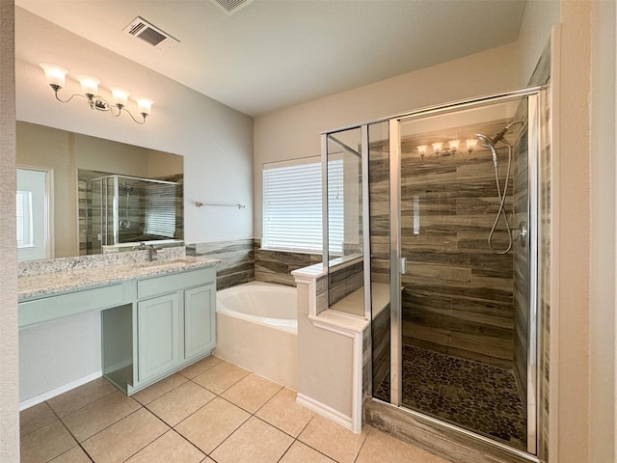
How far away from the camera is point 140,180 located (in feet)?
7.67

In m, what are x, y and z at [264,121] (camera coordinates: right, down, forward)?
(-0.57, -1.43, 3.32)

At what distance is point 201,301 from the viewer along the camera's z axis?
7.43 ft

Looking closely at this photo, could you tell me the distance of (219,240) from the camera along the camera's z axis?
9.79 ft

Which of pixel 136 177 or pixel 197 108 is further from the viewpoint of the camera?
pixel 197 108

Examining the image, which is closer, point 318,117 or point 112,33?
point 112,33

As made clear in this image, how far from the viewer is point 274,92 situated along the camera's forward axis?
2750mm

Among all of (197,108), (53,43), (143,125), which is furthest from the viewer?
(197,108)

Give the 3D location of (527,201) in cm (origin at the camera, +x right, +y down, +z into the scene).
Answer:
(120, -17, 141)

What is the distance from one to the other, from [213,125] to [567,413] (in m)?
3.44

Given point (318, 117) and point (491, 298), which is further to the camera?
point (318, 117)

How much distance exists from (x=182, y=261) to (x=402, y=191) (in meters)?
2.01

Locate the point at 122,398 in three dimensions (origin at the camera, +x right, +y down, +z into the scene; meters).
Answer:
(-1.34, 1.21, 1.85)

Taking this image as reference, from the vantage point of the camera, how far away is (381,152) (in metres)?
1.64

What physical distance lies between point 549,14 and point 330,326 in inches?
78.5

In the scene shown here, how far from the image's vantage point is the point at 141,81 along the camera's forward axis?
2273 millimetres

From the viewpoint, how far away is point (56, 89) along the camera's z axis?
176 centimetres

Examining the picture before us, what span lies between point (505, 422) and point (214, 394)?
1908mm

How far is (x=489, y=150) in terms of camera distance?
2020mm

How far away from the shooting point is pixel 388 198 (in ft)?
5.30

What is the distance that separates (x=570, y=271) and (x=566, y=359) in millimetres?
363

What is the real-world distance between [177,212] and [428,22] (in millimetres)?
2643

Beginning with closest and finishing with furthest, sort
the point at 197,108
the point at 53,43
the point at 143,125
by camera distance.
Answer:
1. the point at 53,43
2. the point at 143,125
3. the point at 197,108
